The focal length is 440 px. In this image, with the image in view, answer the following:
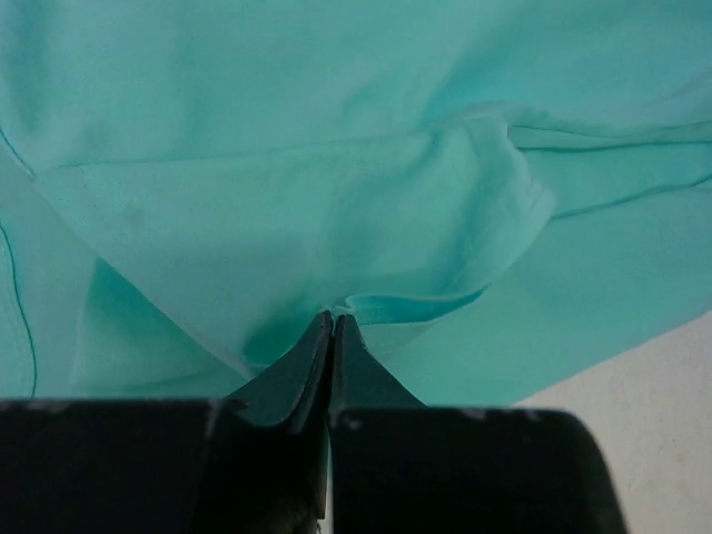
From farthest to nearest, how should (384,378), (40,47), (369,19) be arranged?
(369,19)
(40,47)
(384,378)

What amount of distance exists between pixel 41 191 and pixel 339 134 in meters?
0.122

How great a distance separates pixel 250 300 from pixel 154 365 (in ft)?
0.148

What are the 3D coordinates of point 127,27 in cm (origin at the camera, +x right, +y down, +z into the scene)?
(-9.1, -9.9, 17.4)

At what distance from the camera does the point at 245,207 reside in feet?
0.607

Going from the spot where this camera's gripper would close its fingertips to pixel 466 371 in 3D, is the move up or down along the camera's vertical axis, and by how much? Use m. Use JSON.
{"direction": "down", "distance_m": 0.032}

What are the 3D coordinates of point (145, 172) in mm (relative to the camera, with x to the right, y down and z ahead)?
(-83, -40, 174)

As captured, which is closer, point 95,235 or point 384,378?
point 384,378

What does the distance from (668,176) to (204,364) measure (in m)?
0.291

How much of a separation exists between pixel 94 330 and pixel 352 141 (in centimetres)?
13.3

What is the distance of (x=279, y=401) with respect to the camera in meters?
0.077

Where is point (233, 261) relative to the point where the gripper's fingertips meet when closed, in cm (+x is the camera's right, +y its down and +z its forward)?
(-4.5, -2.1, 3.2)

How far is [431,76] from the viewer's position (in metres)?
0.213

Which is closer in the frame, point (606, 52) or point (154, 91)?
point (154, 91)

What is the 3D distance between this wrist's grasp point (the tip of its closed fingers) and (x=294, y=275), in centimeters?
4.6

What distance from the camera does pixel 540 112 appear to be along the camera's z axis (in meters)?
0.232

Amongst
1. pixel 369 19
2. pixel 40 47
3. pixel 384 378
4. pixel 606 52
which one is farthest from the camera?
pixel 606 52

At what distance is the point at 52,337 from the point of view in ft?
0.541

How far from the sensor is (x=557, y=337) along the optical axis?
0.759 feet

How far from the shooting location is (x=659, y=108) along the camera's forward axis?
10.39 inches

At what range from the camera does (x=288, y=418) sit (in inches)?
2.57

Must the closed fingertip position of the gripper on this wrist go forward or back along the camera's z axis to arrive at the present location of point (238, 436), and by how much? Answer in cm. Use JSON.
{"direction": "back", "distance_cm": 11.1}

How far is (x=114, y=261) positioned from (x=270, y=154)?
0.252 ft

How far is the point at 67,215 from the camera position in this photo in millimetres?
165

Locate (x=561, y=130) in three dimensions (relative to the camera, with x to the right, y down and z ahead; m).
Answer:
(0.116, -0.079, 0.242)

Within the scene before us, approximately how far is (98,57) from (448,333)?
19.2 centimetres
